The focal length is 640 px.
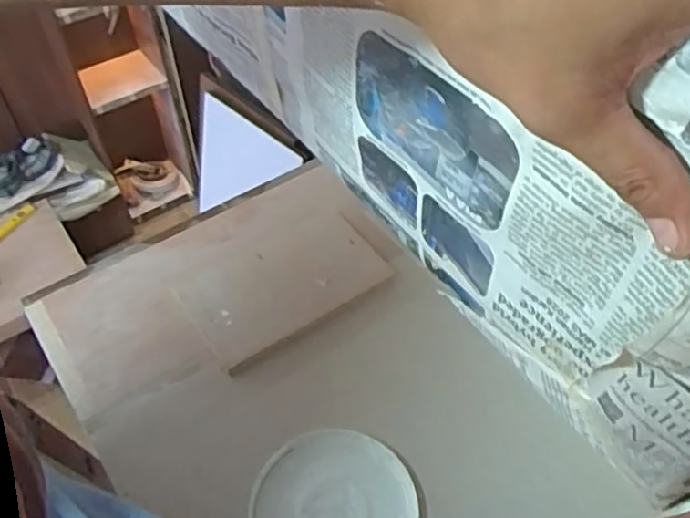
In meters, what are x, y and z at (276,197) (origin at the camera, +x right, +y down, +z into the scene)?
(-0.104, -0.094, 0.977)

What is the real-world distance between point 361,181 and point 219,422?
1.403ft

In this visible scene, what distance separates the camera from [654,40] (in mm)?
182

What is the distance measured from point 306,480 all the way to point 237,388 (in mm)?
137

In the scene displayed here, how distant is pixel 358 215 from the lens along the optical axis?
0.920 m

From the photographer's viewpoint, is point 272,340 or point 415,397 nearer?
point 415,397

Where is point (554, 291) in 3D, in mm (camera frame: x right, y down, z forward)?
(98, 15, 298)

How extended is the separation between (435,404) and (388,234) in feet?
0.890

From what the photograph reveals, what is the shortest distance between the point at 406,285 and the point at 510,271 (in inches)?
20.85

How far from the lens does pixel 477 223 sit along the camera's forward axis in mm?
320

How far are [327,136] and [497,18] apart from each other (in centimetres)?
24.9

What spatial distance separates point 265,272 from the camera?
873 millimetres

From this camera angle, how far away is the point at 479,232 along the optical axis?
1.060ft

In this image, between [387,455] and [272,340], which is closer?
[387,455]

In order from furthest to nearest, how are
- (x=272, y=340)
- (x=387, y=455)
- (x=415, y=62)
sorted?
(x=272, y=340) > (x=387, y=455) > (x=415, y=62)

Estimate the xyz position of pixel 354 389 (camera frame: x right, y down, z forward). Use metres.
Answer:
(0.011, 0.153, 0.749)

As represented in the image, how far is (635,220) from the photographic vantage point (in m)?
0.238

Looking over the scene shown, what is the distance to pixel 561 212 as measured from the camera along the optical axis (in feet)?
0.872

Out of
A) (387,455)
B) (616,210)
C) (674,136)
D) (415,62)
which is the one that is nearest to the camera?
(674,136)

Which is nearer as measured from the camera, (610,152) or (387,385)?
(610,152)

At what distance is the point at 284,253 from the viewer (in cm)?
89.2

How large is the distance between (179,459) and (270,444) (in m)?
0.103

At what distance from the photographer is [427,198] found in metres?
0.351
